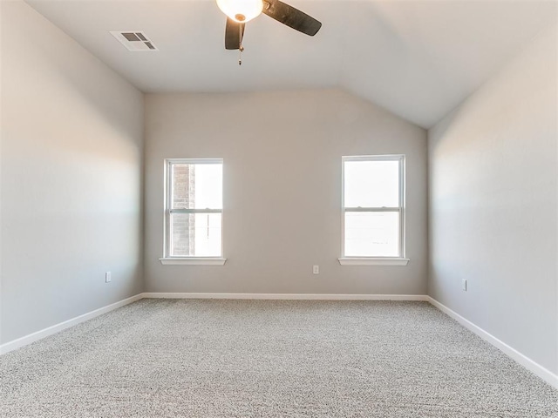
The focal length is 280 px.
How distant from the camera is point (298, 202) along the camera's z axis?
372cm

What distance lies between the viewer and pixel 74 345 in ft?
7.54

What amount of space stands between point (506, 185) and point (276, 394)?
7.33ft

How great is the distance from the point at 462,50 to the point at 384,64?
28.5 inches

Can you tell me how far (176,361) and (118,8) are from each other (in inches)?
111

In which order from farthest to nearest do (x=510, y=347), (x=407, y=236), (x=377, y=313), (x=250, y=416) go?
(x=407, y=236) > (x=377, y=313) > (x=510, y=347) > (x=250, y=416)

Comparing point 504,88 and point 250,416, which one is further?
point 504,88

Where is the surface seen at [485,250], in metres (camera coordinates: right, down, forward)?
(1.78, 0.36, 2.45)

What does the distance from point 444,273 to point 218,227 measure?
2.80 m

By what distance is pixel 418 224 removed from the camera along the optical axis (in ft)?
12.0

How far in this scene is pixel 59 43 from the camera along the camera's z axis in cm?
260

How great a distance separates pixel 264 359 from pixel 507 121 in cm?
257

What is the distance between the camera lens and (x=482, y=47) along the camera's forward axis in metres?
2.15

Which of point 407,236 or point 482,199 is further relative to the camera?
point 407,236

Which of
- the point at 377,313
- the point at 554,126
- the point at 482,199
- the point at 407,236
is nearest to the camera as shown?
the point at 554,126

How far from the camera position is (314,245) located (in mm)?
3703

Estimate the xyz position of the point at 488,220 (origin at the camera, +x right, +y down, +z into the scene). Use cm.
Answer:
(178, 10, 241)

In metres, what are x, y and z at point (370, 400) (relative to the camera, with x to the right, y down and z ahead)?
(0.52, 1.08, 1.60)

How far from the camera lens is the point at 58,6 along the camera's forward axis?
234 cm

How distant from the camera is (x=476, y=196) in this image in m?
2.59

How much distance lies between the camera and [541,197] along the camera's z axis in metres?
1.84

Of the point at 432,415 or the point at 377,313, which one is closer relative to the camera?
the point at 432,415

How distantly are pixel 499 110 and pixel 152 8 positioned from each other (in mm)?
2930
